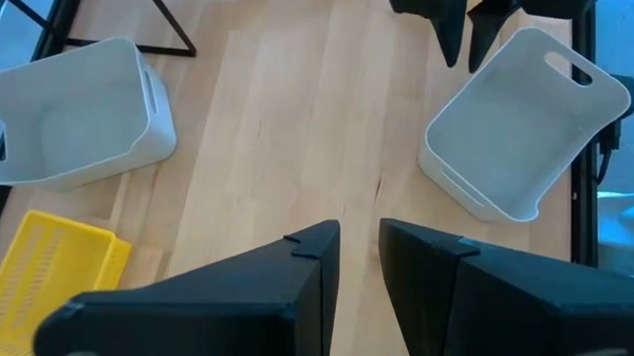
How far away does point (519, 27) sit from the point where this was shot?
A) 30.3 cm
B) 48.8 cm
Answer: B
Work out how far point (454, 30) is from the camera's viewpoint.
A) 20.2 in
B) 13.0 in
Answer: B
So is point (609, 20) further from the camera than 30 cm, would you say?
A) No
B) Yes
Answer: B
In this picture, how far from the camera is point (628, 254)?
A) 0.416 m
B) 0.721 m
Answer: A
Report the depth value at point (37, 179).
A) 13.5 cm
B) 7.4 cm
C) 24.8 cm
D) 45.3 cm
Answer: D
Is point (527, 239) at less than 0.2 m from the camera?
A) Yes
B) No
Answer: B
